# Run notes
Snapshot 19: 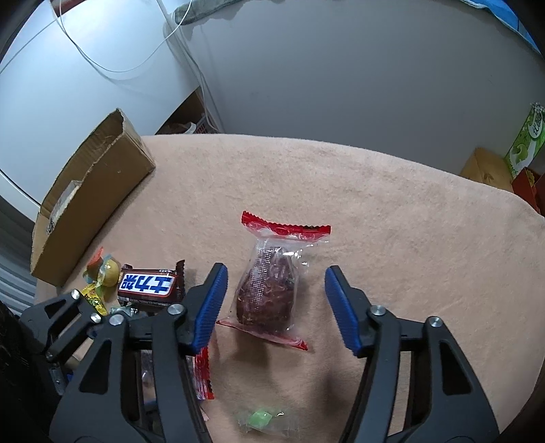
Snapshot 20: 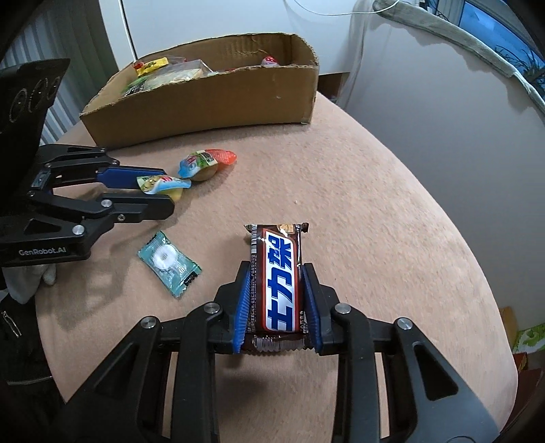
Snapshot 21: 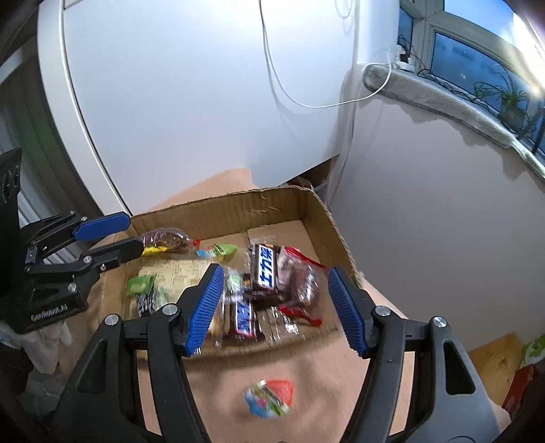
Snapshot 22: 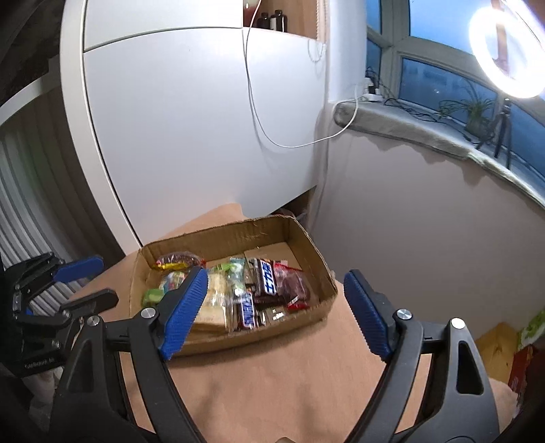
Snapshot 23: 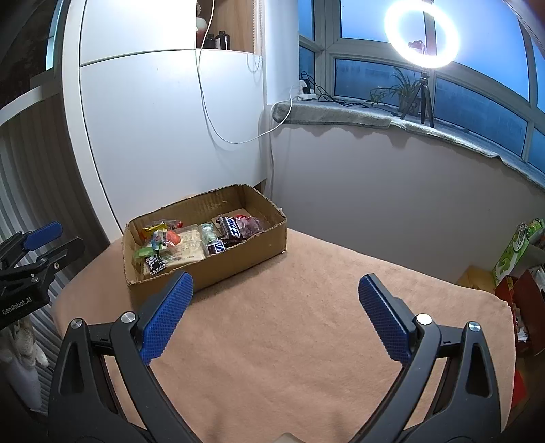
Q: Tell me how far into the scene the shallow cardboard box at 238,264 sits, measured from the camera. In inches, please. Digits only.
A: 11.9
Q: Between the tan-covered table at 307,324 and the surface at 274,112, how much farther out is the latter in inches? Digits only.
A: 18.4
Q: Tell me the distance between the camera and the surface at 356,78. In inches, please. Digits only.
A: 42.3
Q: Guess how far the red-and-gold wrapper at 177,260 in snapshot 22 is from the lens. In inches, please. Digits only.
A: 11.0
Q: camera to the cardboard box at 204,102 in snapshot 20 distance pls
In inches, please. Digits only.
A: 6.2
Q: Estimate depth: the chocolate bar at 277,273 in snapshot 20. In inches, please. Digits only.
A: 4.1
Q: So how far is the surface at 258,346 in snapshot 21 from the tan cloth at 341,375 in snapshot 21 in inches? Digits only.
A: 3.6
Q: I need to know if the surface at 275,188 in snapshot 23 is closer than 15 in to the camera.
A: no
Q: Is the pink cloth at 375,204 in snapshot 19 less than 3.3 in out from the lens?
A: no
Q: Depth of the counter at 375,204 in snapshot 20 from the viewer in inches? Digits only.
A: 6.0
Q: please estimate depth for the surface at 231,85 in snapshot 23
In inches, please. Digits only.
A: 21.6
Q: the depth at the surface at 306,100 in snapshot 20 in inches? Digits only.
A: 6.7
